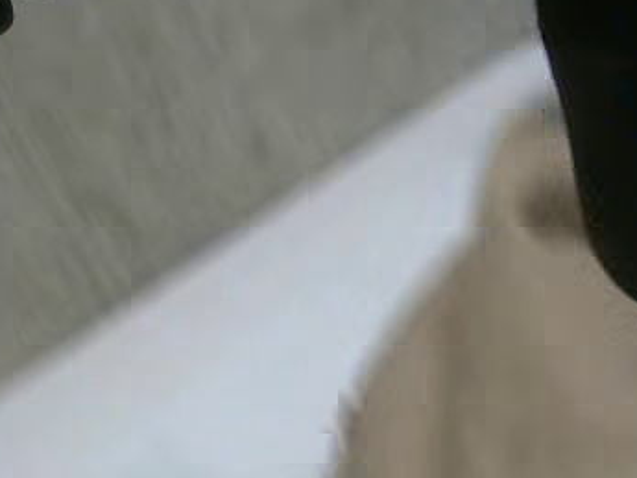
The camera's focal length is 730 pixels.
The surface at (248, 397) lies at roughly 53.2 centimeters from the camera.
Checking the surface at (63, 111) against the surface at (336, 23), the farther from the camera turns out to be the surface at (336, 23).
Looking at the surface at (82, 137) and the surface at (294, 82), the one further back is the surface at (294, 82).
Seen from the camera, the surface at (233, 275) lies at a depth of 68.7 centimeters.
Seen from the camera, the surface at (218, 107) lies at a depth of 73.6 centimeters.
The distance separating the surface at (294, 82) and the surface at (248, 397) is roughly 38.5 centimeters.
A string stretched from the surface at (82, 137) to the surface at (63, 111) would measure 2.9 centimeters.
